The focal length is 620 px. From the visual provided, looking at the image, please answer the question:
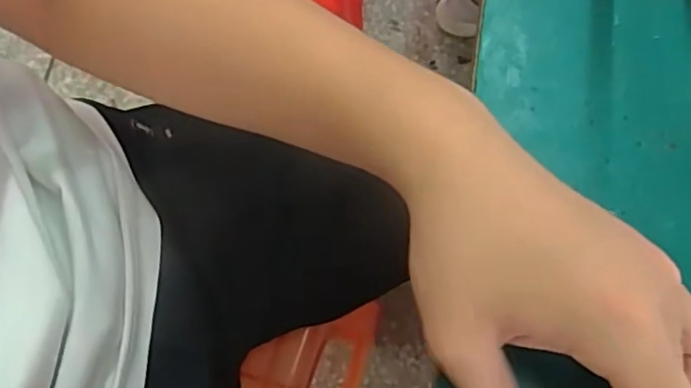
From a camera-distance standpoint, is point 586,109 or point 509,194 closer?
point 509,194

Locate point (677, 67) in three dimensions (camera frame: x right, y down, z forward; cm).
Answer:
(15.9, -6.1, 28.9)

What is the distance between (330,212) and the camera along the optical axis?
16.62 inches

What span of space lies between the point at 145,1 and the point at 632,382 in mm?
235

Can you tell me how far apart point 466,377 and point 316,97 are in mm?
117

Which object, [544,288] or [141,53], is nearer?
[544,288]

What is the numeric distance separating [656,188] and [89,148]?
0.30 metres

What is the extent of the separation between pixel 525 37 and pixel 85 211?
0.24m

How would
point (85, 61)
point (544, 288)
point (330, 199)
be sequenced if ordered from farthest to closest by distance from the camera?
point (330, 199)
point (85, 61)
point (544, 288)

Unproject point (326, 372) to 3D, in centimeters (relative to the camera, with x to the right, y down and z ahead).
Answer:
(-2.9, 27.9, 97.8)

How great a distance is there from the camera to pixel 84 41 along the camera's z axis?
0.30m

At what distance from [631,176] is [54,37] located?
27.7cm

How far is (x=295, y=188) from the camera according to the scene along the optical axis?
418 mm

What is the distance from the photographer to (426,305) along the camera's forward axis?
0.669ft

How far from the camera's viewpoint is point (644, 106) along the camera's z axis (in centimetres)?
28.2

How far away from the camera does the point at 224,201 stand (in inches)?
16.23

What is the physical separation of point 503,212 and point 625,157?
11.0cm

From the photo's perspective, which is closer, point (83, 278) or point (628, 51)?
point (628, 51)

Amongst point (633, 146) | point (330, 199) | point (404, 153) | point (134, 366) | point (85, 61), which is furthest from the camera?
point (330, 199)

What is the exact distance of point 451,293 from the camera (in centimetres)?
20.1

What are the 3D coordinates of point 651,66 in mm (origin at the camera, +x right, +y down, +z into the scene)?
(146, -61, 288)

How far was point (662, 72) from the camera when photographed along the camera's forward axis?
0.29 metres

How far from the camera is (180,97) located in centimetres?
29.5
